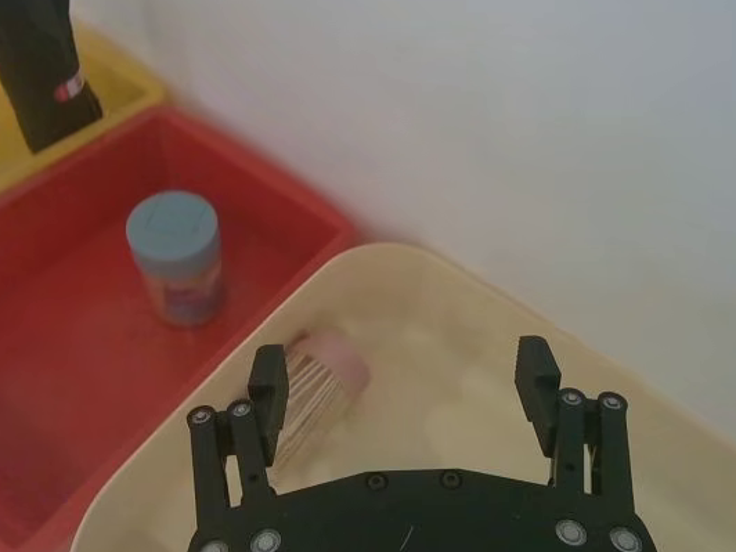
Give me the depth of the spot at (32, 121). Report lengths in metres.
I'd estimate 0.343 m.
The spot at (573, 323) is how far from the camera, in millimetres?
Approximately 314 mm.
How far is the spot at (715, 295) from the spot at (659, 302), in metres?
About 0.027 m.
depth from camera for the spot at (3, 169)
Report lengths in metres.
I'd say 0.404 m.
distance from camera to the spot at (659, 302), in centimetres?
Around 27.1 cm.
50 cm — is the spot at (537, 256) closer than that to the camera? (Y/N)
Y
